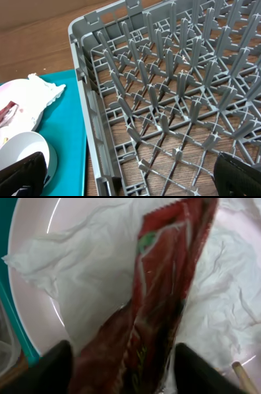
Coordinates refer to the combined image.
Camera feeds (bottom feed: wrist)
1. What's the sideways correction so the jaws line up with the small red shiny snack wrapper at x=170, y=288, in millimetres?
Right by 21 mm.
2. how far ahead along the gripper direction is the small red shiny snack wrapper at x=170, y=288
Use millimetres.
9 mm.
